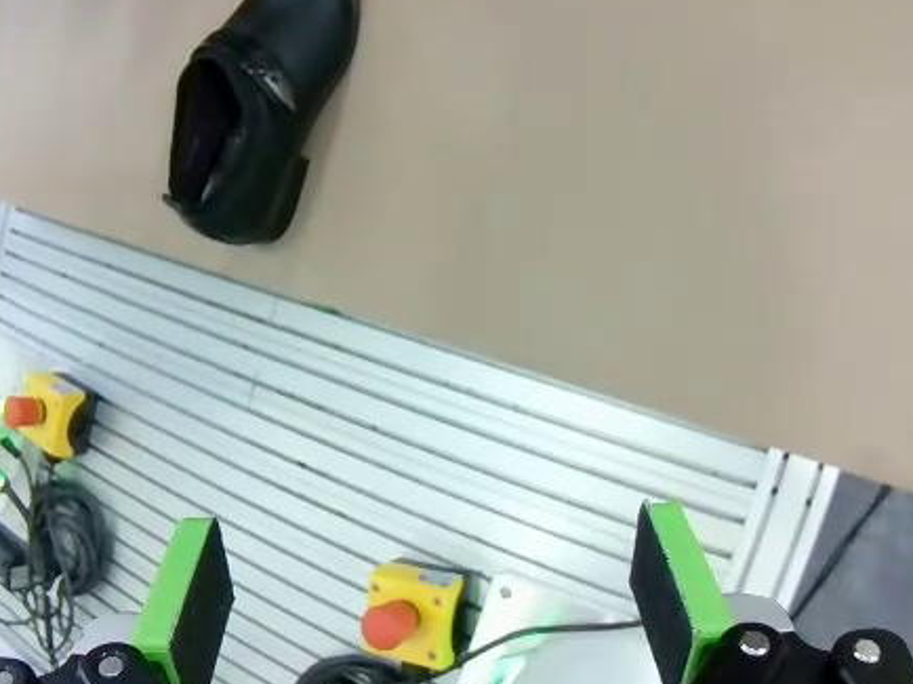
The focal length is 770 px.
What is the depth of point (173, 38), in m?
0.64
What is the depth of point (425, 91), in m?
0.53
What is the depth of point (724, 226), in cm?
44.4
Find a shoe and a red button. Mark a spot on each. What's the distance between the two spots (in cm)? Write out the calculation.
Shoe: pixel (257, 85), depth ≈ 50.1 cm
Red button: pixel (392, 621), depth ≈ 57.5 cm
Difference in the image plane ≈ 41.2 cm
Depth difference = 57.5 - 50.1 = 7.4 cm
Total distance = √(difference in the image plane² + depth difference²) = √(41.2² + 7.4²) = 41.9 cm
